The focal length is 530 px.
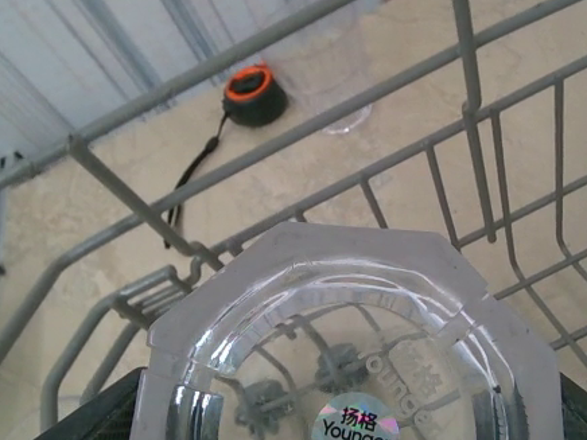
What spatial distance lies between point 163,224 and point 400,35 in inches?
15.70

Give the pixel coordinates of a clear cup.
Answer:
(335, 74)

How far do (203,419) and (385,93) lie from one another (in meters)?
0.121

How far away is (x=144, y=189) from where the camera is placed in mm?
511

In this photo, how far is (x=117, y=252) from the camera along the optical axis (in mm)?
474

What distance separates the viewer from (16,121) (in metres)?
0.610

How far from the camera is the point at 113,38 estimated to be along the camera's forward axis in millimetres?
568

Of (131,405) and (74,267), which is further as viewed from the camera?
(74,267)

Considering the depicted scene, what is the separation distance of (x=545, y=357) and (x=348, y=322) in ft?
0.103

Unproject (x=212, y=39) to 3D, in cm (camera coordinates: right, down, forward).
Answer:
(-8.9, -19.8, 59.1)

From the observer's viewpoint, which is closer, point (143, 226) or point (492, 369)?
point (492, 369)

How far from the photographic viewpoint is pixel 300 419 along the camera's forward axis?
0.082 metres

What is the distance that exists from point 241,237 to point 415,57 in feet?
1.103

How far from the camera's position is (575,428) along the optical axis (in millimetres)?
74

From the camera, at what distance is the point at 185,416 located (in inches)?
3.22

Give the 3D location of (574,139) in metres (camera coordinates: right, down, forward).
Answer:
(0.204, -0.059, 0.368)

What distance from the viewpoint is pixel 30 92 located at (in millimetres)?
589

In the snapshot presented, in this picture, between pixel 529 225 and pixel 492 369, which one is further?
pixel 529 225
